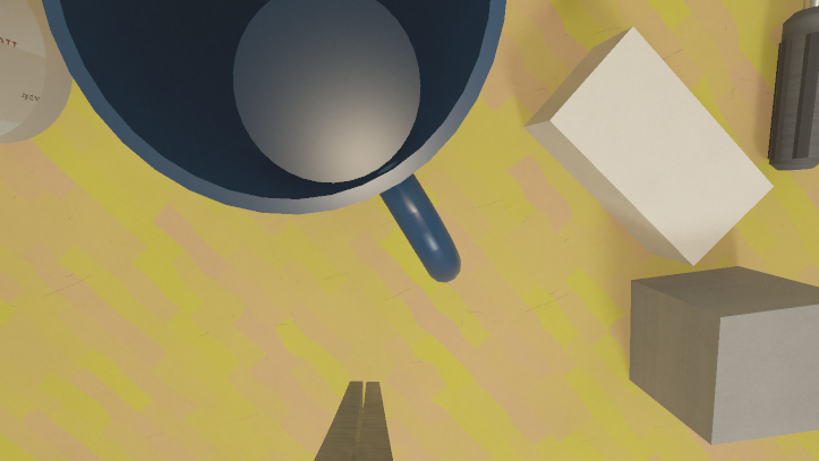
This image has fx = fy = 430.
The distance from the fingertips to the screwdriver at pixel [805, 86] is 0.214 m.
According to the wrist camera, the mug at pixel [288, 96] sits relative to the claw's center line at 0.091 m up.
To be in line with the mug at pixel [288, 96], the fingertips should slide 0.034 m left.
